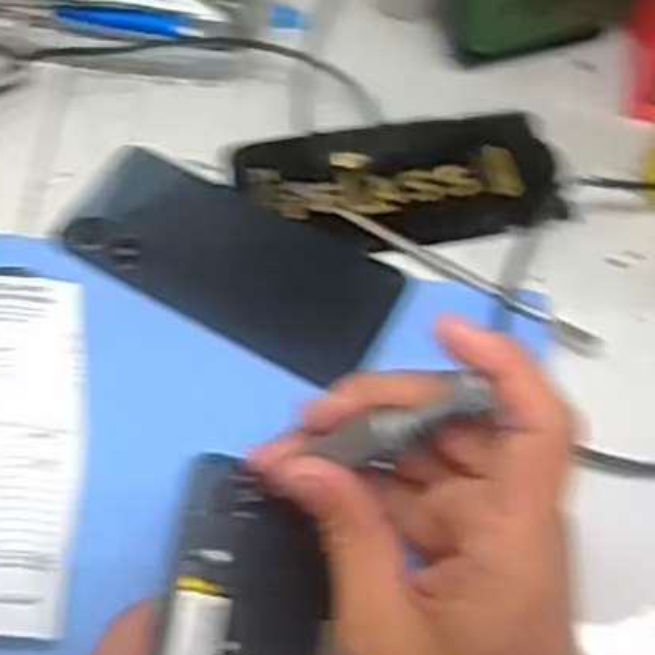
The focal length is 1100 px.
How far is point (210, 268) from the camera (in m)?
0.513
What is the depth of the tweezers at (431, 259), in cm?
51.9
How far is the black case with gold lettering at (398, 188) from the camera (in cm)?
54.1
